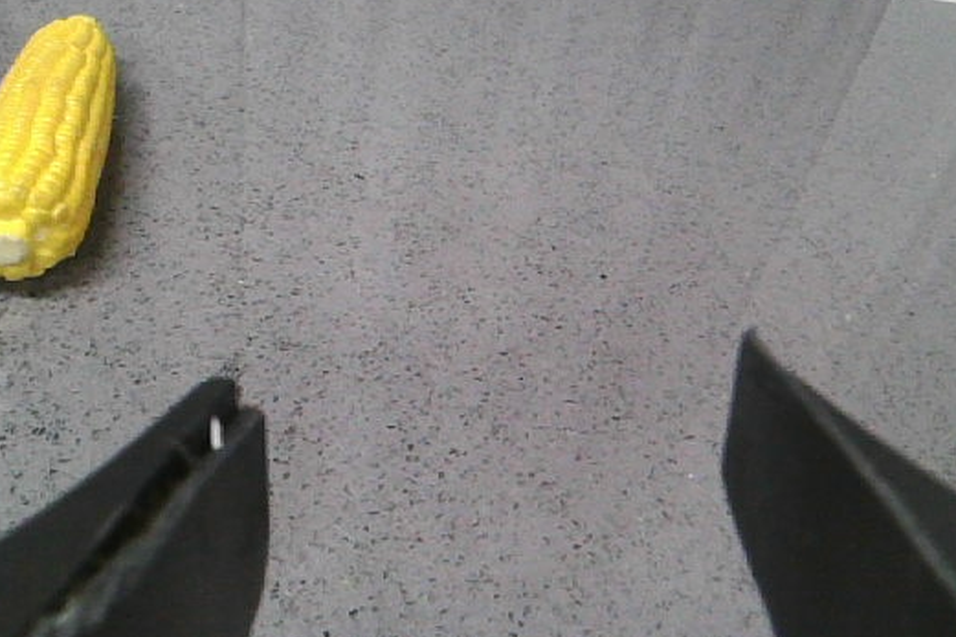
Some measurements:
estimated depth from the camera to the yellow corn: 13 in.
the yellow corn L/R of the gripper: Left.
